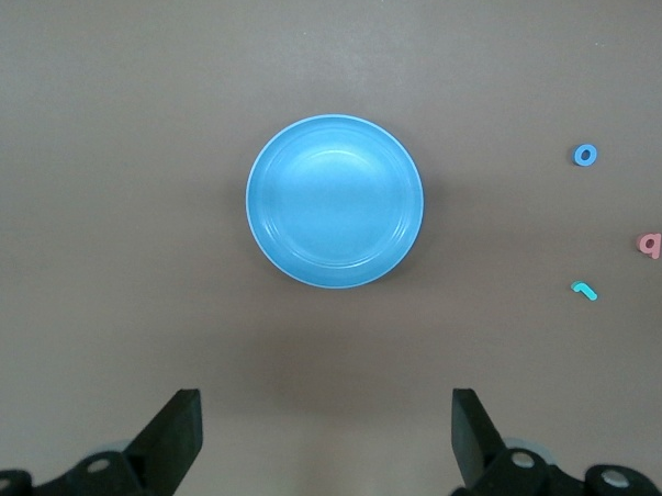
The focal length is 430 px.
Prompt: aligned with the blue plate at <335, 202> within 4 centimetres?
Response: no

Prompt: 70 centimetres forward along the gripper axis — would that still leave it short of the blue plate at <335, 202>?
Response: no

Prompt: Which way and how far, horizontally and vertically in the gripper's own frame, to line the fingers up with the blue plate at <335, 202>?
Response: 1.3 centimetres to the left and 7.3 centimetres up

